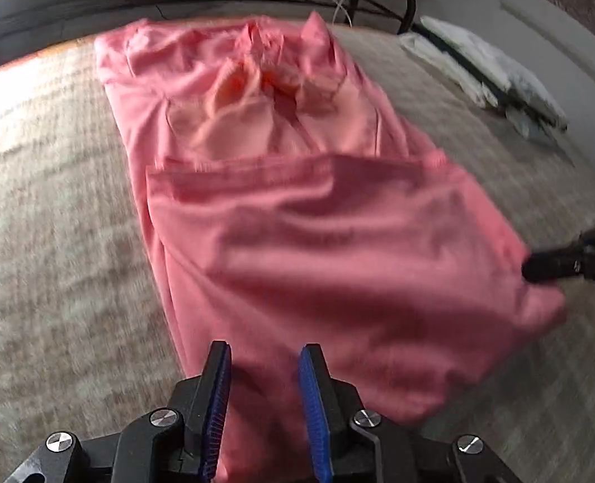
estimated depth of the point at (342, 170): 18.8 cm
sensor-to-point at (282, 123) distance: 22.4 cm
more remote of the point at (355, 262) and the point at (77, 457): the point at (355, 262)
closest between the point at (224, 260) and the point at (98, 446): the point at (98, 446)
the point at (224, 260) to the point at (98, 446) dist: 9.8 cm
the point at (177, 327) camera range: 13.5 cm
